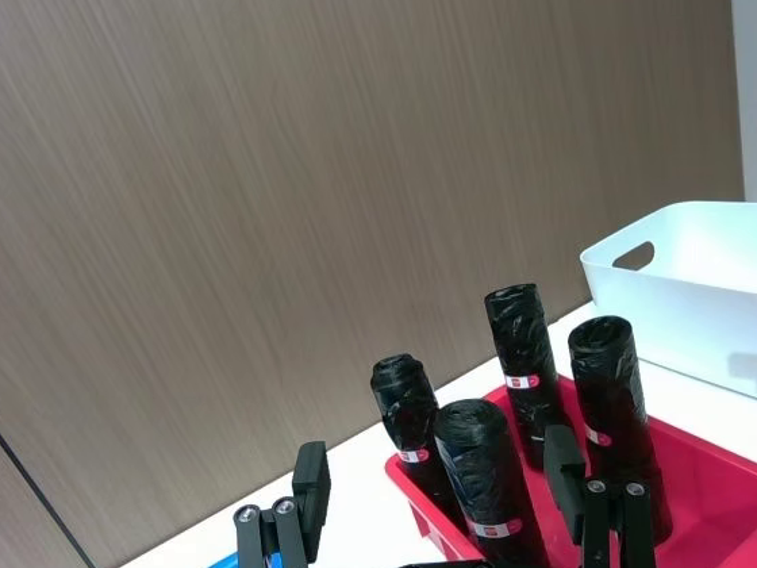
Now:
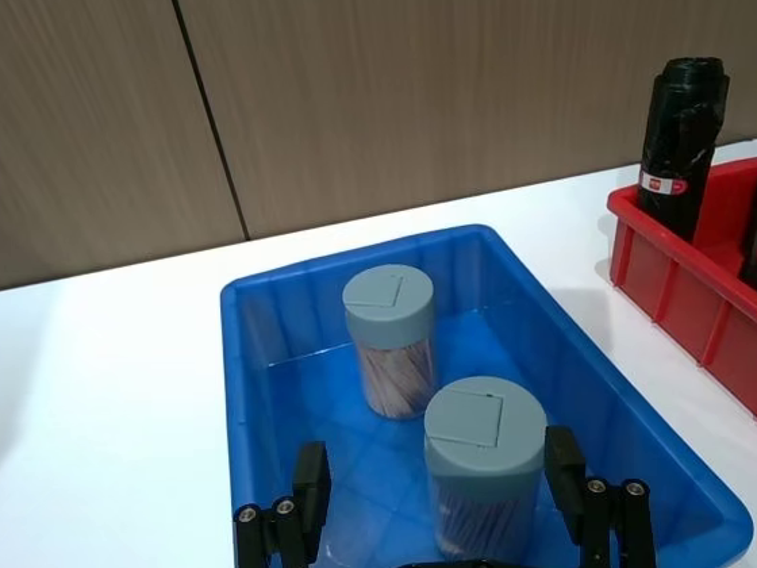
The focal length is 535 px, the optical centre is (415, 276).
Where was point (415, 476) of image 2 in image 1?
out of view
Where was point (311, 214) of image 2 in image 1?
[157, 530]
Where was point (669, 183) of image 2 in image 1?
[414, 453]
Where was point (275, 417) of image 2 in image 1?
out of view
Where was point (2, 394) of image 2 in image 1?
out of view
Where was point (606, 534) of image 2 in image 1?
on the gripper
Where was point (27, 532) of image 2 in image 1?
out of view
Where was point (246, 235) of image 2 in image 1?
out of view
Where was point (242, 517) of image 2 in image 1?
on the gripper
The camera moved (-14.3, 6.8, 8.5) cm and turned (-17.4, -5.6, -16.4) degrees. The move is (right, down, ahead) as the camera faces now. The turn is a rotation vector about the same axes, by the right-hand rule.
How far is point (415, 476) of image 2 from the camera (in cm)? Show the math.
Same point in image 1: out of view, so can't triangulate
Depth by eye ≈ 28.2 cm
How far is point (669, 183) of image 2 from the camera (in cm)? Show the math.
Same point in image 1: (414, 453)
Lens distortion: small
Without the rotation = (414, 453) rotated by (17.4, 5.6, 16.4) degrees = (440, 287)
Disparity in x = 440 - 669 = -229 px
Pixels from centre = 440 - 415 = 25 px
Depth = (focal length * move right - pixels from centre * move ahead) / disparity = (535 * (-14.3) - 25 * 8.5) / (-229) = (-7650.5 - 212.5) / (-229) = -7863 / (-229) = 34.3 cm
